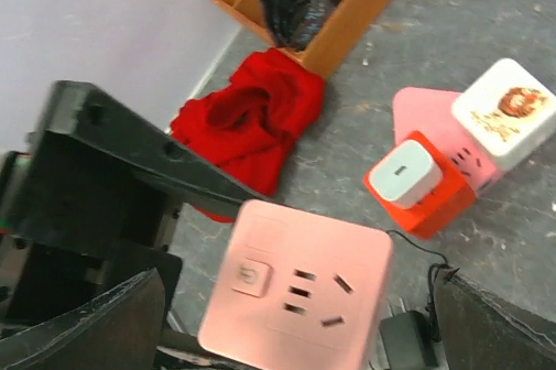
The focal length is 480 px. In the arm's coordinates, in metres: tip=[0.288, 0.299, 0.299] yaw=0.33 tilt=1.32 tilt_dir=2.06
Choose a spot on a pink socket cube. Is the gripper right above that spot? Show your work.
Pink socket cube: pixel (291, 318)
Spot straight below the gripper: (331, 294)
Error right in the picture: about -0.014 m
Error up in the picture: about -0.008 m
Picture right, in the arm's axes = (cos(yaw), sin(yaw)) = (cos(0.33), sin(0.33)) = (0.946, 0.324)
Picture up, in the arm's axes = (-sin(yaw), cos(yaw)) = (-0.324, 0.946)
Move = error right * picture right + error up * picture up = -0.014 * (0.946, 0.324) + (-0.008) * (-0.324, 0.946) = (-0.011, -0.012) m
New position = tip + move = (0.288, 0.299) + (-0.011, -0.012) = (0.277, 0.287) m
Distance to move = sqrt((-0.011)^2 + (-0.012)^2) = 0.016 m
Lined up (within 0.02 m)? 0.016 < 0.02, so yes
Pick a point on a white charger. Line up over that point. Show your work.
White charger: pixel (404, 175)
Spot straight below the gripper: (331, 294)
Error right in the picture: about -0.017 m (as if seen from straight overhead; perspective puts the point's pixel right of the landing spot)
Error up in the picture: about 0.113 m
Picture right, in the arm's axes = (cos(yaw), sin(yaw)) = (cos(0.33), sin(0.33)) = (0.946, 0.324)
Picture up, in the arm's axes = (-sin(yaw), cos(yaw)) = (-0.324, 0.946)
Move = error right * picture right + error up * picture up = -0.017 * (0.946, 0.324) + 0.113 * (-0.324, 0.946) = (-0.053, 0.101) m
New position = tip + move = (0.288, 0.299) + (-0.053, 0.101) = (0.235, 0.400) m
Distance to move = sqrt((-0.053)^2 + 0.101^2) = 0.114 m
Lined up already (within 0.02 m)? 0.114 >= 0.02, so no
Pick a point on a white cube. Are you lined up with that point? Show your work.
White cube: pixel (505, 109)
Spot straight below the gripper: (331, 294)
Error right in the picture: about 0.048 m
Error up in the picture: about 0.163 m
Picture right, in the arm's axes = (cos(yaw), sin(yaw)) = (cos(0.33), sin(0.33)) = (0.946, 0.324)
Picture up, in the arm's axes = (-sin(yaw), cos(yaw)) = (-0.324, 0.946)
Move = error right * picture right + error up * picture up = 0.048 * (0.946, 0.324) + 0.163 * (-0.324, 0.946) = (-0.007, 0.170) m
New position = tip + move = (0.288, 0.299) + (-0.007, 0.170) = (0.281, 0.469) m
Distance to move = sqrt((-0.007)^2 + 0.170^2) = 0.170 m
Lined up (within 0.02 m)? 0.170 >= 0.02, so no
